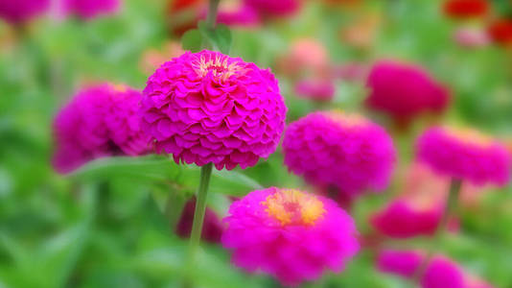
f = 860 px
> What distance separates the green leaf at [218, 36] from the camera, in centimetres? Round it.
55
> Tell me the distance from the camera to the spot at [171, 74]. (Unit: centimetres) Round it.
47
> Compute the norm of the vector from the layered petal rosette at [214, 110] to the green leaf at [218, 36]. (Unit: centimetres) Round it.
11
